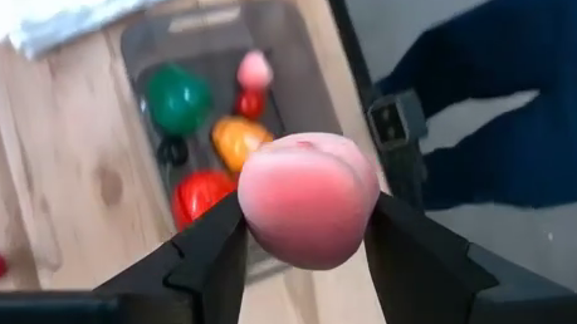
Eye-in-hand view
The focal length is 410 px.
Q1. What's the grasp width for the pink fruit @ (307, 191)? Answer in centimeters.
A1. 2.8

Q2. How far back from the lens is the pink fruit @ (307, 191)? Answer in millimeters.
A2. 83

